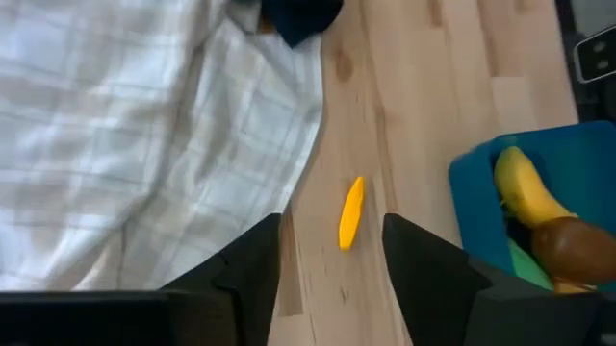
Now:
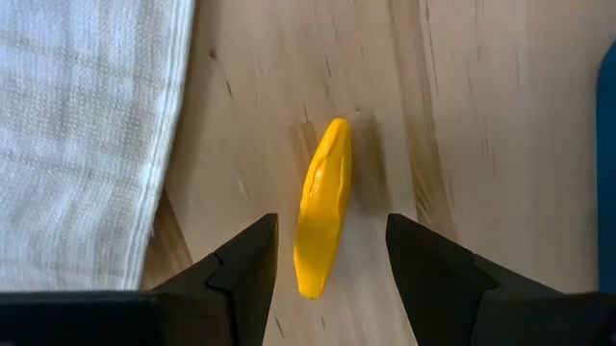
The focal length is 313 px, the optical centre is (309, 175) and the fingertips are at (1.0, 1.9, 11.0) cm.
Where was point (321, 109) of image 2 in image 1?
[353, 174]
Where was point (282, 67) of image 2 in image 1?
[340, 158]
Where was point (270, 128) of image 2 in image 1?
[334, 178]
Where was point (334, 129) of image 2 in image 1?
[358, 181]
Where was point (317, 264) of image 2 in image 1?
[348, 235]
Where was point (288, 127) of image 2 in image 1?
[340, 179]
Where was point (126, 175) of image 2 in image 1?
[278, 188]
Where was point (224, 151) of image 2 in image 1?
[315, 185]
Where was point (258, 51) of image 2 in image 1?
[333, 152]
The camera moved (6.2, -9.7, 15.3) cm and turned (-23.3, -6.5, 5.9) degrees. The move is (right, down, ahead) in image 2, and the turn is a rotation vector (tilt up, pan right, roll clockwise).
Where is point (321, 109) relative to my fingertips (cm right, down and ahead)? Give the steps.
Same point in image 1: (353, 174)
Lens distortion: small
With the camera's turn undone = (353, 174) rotated by (23.3, 6.5, -5.9) degrees = (389, 30)
Shift in y = 30 - 109 = -79 px
Pixels from centre = 30 - 175 = -145 px
Depth = (focal length · move down - pixels from centre · move ahead) / shift = (313 · (-9.7) - (-145) · 15.3) / (-79) = (-3036.1 - (-2218.5)) / (-79) = -817.6 / (-79) = 10.3 cm
Right of the camera = (x - centre x) · depth / focal length = (321 - 309) · 10.3 / 313 = 0.4 cm
Down from the camera = (y - centre y) · depth / focal length = (109 - 175) · 10.3 / 313 = -2.2 cm
From the fingertips = (right, down, depth) - fingertips = (0.4, -2.2, 10.3) - (1.0, 1.9, 11.0) = (-0.6, -4.1, -0.7) cm
Between the fingers? no
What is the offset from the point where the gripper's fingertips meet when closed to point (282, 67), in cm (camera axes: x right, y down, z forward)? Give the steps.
Same point in image 1: (340, 158)
Lens distortion: small
With the camera's turn undone = (340, 158) rotated by (23.3, 6.5, -5.9) degrees = (373, 12)
Shift in x = 373 - 282 = 91 px
Pixels from centre = 373 - 309 = 64 px
Depth = (focal length · move right - pixels from centre · move ahead) / shift = (313 · 6.2 - 64 · 15.3) / 91 = (1940.6 - 979.2) / 91 = 961.4 / 91 = 10.6 cm
Right of the camera = (x - centre x) · depth / focal length = (282 - 309) · 10.6 / 313 = -0.9 cm
Down from the camera = (y - centre y) · depth / focal length = (67 - 175) · 10.6 / 313 = -3.7 cm
From the fingertips = (right, down, depth) - fingertips = (-0.9, -3.7, 10.6) - (1.0, 1.9, 11.0) = (-1.9, -5.6, -0.4) cm
Between the fingers? no
